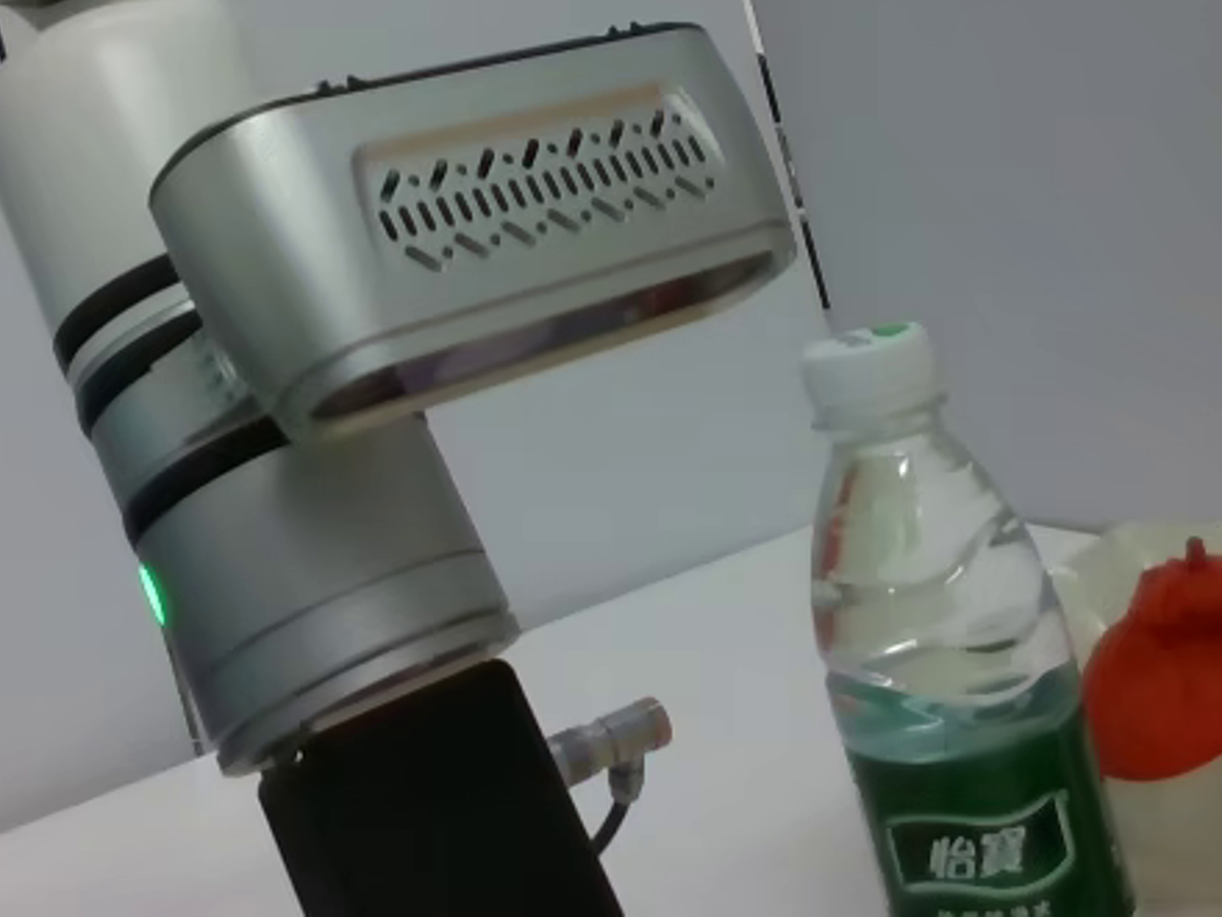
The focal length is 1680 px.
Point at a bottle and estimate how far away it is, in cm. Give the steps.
Pixel: (940, 626)
Opposite edges: (824, 663), (1057, 608)
Size in the image = sqrt((1057 - 824)^2 + (663 - 608)^2) = 239 px
Actual size: about 5.7 cm
Distance = focal length * actual size / size in the image = 1680 * 5.7 / 239 = 40.1 cm
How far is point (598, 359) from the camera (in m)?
0.94
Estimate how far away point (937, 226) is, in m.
0.86
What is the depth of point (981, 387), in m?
0.87
